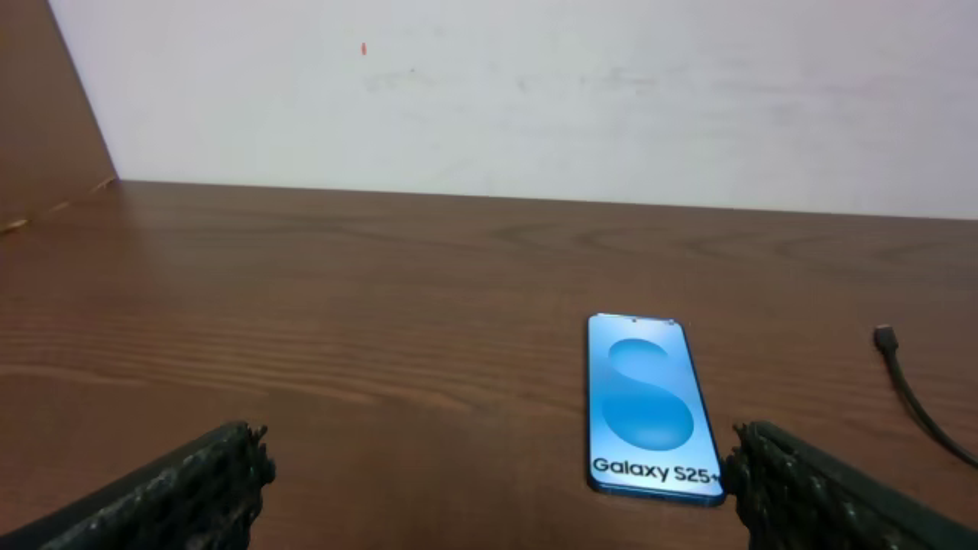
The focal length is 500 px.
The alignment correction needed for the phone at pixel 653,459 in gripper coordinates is 9.1cm right and 14.3cm down.
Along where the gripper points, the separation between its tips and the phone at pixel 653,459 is 13.4cm.
